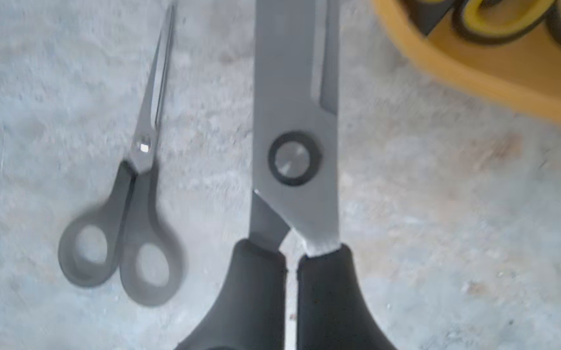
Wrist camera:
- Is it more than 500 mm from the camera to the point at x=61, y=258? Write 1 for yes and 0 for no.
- 0
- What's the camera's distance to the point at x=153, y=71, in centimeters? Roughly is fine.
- 22 cm or so.
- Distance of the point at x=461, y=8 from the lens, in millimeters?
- The depth is 176 mm.
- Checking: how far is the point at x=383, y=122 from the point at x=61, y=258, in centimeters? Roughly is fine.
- Around 18 cm, point to point.
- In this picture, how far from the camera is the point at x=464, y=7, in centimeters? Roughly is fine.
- Roughly 17 cm.
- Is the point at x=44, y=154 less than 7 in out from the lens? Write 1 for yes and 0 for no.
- 0
